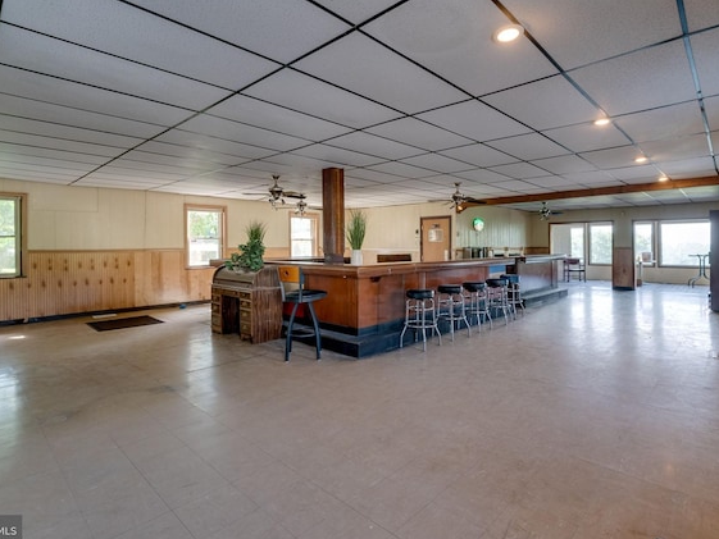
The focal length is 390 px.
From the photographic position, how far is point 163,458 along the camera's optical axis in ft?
7.98

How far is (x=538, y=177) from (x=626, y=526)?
6.77m

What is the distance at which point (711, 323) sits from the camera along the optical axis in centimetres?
698

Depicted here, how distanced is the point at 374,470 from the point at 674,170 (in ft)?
25.6

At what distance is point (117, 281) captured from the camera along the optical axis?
8.12m

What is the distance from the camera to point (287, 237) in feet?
36.6

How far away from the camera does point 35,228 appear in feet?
23.1

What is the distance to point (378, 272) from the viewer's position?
510 centimetres

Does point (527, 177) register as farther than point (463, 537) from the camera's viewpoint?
Yes

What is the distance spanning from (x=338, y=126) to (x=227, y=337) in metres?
3.59

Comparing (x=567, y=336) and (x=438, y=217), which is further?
(x=438, y=217)

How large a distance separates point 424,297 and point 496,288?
329 cm

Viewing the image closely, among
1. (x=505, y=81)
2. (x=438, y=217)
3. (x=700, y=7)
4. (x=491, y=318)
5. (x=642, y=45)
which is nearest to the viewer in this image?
(x=700, y=7)

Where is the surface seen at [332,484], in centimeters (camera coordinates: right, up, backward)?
(-16, -122, -219)

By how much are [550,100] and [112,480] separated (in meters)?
4.39

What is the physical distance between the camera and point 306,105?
3.55 metres

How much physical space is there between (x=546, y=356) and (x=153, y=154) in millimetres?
5781

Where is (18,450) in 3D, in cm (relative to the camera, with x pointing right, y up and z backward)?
(-230, -122, -252)

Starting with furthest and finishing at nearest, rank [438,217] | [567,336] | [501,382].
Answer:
[438,217]
[567,336]
[501,382]

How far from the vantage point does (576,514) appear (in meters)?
1.98

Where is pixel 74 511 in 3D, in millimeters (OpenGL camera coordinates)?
(-1455, -1237, -1922)

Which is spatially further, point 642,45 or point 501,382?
point 501,382

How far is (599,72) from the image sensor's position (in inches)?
118
